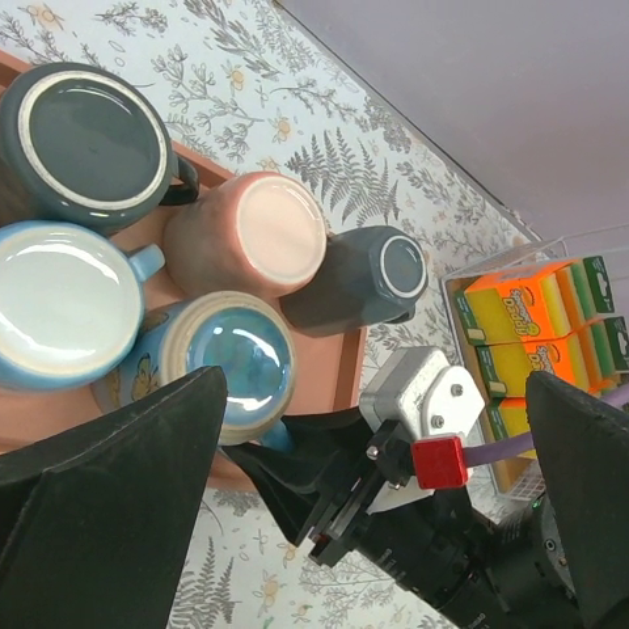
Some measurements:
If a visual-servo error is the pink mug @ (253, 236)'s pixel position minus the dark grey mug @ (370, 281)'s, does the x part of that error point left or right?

Left.

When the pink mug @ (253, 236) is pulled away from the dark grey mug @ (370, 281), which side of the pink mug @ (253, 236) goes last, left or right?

Right.

